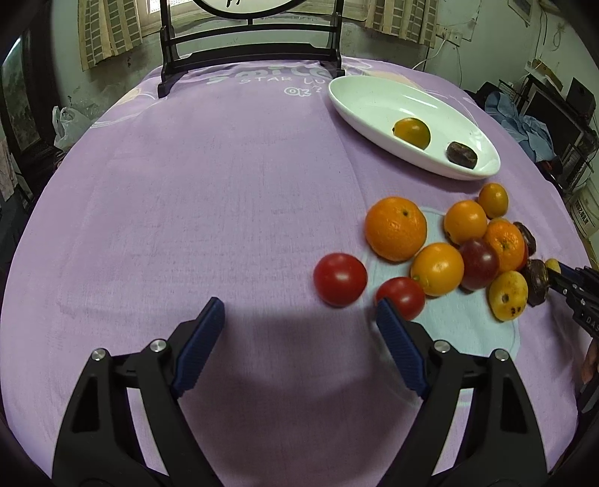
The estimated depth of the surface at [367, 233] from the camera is 5.8 in.
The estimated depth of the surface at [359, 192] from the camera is 7.2 in.
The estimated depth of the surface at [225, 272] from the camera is 5.4 in.
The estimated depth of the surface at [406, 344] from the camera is 3.1 in.
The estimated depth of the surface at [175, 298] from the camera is 4.9 in.
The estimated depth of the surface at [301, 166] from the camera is 7.7 in.
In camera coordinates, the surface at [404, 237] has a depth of 5.2 in.
